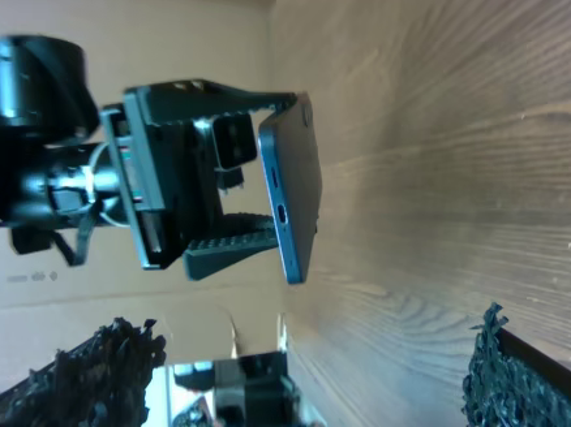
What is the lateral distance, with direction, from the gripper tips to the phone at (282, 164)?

left: 14 millimetres

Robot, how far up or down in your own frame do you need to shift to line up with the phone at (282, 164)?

up: 9 millimetres

